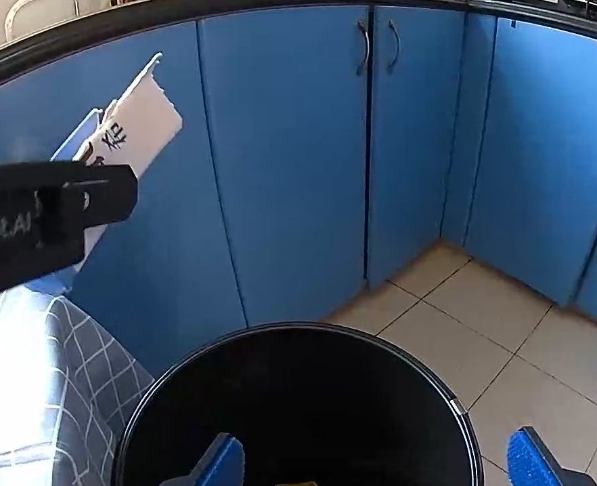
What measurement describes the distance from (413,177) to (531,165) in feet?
1.000

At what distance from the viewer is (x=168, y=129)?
15.5 centimetres

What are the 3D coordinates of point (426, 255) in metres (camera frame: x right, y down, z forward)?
(0.391, 0.035, 1.245)

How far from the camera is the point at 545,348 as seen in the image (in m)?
0.899

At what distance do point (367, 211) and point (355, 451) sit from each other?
26.41 inches

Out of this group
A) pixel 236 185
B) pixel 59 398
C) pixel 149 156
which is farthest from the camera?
pixel 236 185

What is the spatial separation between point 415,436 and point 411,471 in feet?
0.174

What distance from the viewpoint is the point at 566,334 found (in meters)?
0.927

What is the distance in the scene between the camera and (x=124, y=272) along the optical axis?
60.5 cm

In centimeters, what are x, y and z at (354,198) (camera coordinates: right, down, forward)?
(12.0, -9.9, 91.1)

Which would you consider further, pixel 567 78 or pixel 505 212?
pixel 505 212

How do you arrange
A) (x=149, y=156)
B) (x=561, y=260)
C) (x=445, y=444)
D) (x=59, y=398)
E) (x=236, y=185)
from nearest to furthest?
1. (x=149, y=156)
2. (x=59, y=398)
3. (x=445, y=444)
4. (x=236, y=185)
5. (x=561, y=260)

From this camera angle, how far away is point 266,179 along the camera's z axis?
732 millimetres

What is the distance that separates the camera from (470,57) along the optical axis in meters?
0.935

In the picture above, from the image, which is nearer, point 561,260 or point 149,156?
point 149,156

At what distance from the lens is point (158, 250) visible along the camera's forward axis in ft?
2.090

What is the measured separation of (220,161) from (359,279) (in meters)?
0.533

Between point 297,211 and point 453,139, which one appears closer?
point 297,211

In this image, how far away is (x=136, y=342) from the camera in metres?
0.660

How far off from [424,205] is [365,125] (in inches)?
14.58

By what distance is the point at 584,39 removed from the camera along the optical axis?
67.8 centimetres

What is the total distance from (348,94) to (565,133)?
0.514 m

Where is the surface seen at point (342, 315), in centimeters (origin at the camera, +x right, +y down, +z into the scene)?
(11.2, 18.6, 105.7)
